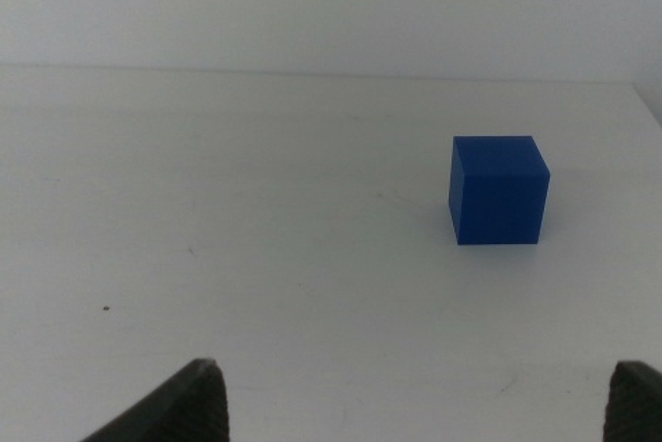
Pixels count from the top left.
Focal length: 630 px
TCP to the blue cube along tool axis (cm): 26
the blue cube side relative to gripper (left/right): right
